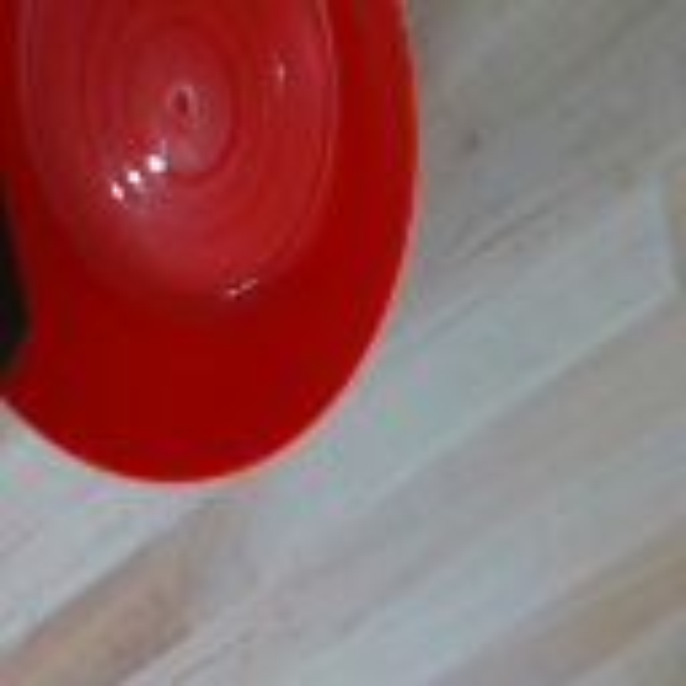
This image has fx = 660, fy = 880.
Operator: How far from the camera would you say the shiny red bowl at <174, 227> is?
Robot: About 0.199 metres.
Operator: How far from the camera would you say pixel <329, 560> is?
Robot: About 0.250 metres.
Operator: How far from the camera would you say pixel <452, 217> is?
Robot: About 0.209 metres.
